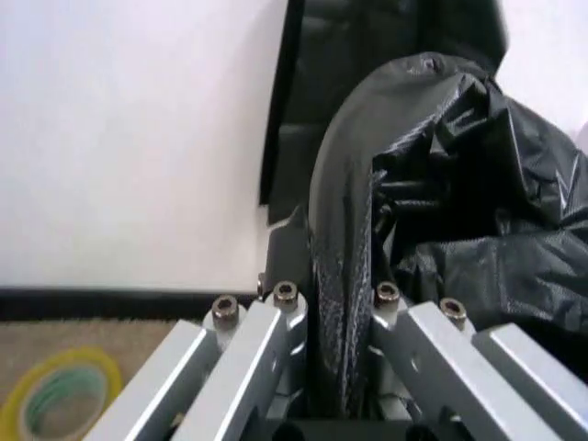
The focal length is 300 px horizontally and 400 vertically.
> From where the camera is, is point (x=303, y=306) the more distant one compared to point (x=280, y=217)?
no
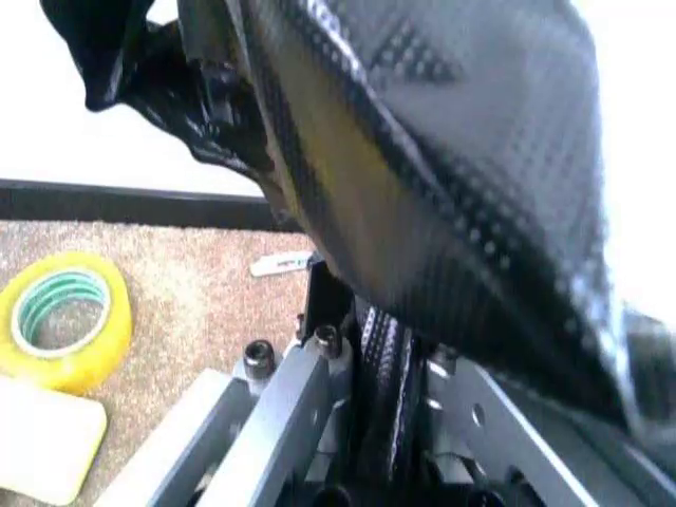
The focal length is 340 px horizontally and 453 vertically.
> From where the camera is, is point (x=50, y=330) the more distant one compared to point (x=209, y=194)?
no
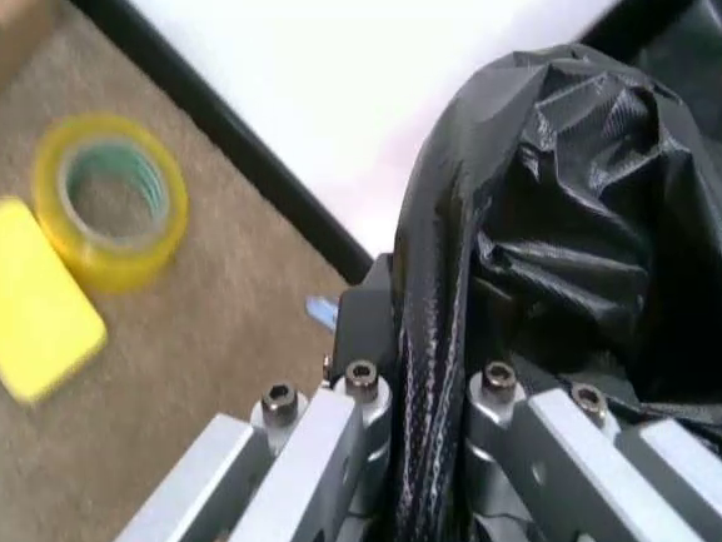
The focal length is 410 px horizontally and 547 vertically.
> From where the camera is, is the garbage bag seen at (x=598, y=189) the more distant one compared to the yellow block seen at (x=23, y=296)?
no
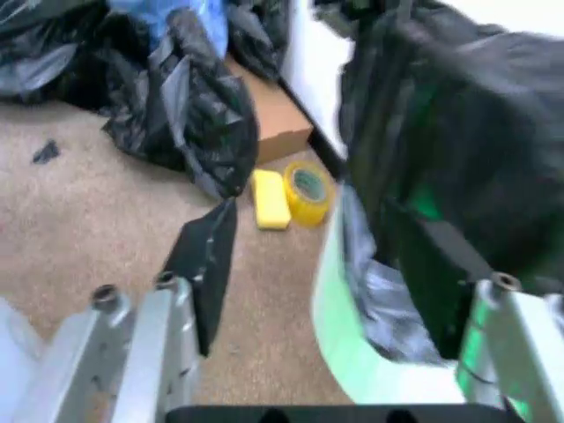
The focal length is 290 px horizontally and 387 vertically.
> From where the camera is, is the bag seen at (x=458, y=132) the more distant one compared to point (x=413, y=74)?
no
